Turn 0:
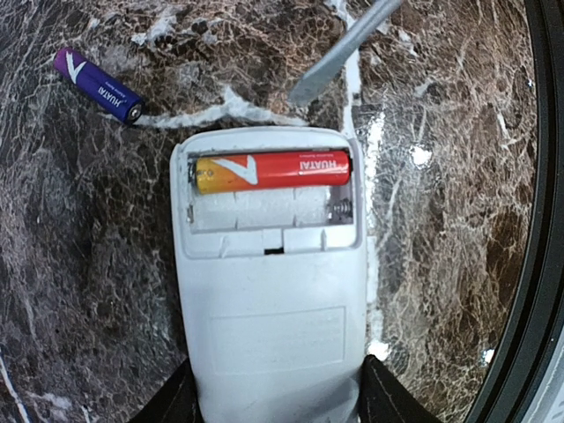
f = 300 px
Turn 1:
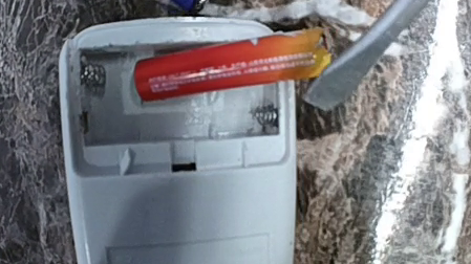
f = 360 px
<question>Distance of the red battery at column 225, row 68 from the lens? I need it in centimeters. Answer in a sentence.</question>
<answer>As far as I can tell, the red battery at column 225, row 68 is 7.6 centimetres from the camera.</answer>
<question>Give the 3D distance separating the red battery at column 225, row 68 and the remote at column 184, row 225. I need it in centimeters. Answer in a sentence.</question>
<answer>The 3D distance between the red battery at column 225, row 68 and the remote at column 184, row 225 comes to 3.6 centimetres.</answer>
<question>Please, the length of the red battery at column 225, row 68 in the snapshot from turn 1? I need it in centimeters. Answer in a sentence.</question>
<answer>Judging from the image, the red battery at column 225, row 68 in the snapshot from turn 1 is about 4.3 centimetres long.</answer>
